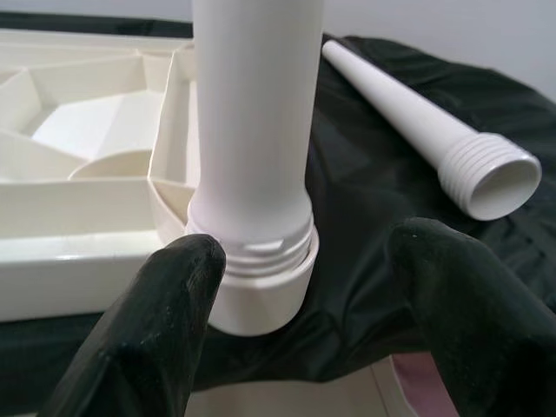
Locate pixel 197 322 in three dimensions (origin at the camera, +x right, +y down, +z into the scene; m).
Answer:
(-0.018, 0.026, 0.077)

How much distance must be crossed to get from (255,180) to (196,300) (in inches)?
1.96

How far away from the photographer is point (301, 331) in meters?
0.164

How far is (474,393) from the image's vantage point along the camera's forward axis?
0.065 meters

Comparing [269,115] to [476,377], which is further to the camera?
[269,115]

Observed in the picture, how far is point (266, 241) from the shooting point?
126mm

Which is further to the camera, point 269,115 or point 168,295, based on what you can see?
point 269,115

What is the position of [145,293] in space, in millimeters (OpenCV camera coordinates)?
(-24, 16, 64)

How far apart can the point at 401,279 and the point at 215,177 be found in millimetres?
67

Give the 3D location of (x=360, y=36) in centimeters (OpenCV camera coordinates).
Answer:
(14.2, -28.9, 60.6)

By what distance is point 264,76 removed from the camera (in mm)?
97

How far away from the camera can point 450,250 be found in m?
0.075

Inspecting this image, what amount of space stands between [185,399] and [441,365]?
56mm

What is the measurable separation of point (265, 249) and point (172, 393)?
6.6 centimetres

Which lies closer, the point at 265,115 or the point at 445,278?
the point at 445,278

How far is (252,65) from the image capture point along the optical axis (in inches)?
3.73

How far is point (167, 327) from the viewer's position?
6.2 centimetres

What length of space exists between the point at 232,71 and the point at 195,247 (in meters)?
0.048

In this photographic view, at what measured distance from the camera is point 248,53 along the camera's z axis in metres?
0.093

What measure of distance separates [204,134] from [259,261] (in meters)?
0.048

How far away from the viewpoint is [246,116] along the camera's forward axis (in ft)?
0.336
